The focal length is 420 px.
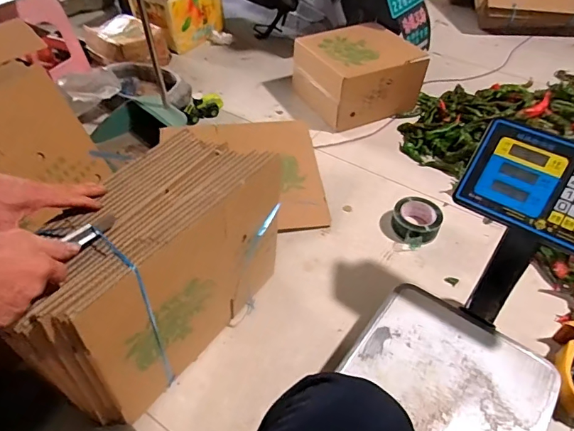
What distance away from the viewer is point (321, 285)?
0.92m

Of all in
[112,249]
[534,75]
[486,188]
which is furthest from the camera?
[534,75]

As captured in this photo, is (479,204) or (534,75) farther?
(534,75)

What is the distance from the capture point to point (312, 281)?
0.92 metres

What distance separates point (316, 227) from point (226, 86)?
739 mm

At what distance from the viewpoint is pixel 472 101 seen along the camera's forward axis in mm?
1239

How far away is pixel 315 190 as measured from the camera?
1.08m

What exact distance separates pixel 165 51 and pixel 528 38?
1.40 meters

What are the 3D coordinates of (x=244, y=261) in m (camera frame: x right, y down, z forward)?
(-0.078, 0.083, 0.766)

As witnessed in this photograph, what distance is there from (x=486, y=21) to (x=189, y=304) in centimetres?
164.4

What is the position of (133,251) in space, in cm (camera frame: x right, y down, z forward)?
(-19.6, 4.6, 54.3)

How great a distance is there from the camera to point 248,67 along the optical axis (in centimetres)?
160.7

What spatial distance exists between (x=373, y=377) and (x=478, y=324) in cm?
22.6

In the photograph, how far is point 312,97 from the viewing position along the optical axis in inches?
54.20

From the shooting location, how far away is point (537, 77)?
147.6 centimetres

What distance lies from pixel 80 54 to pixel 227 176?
45.12 inches

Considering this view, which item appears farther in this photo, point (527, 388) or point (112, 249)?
point (527, 388)

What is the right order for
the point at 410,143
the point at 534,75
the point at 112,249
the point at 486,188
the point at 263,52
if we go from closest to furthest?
the point at 112,249 → the point at 486,188 → the point at 410,143 → the point at 534,75 → the point at 263,52

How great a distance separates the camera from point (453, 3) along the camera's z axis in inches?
76.20

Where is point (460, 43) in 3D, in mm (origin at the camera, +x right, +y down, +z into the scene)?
(687, -681, 1674)

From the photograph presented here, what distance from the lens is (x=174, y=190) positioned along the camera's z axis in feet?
2.09

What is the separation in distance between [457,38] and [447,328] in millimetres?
1373

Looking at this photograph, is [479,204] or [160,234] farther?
[479,204]
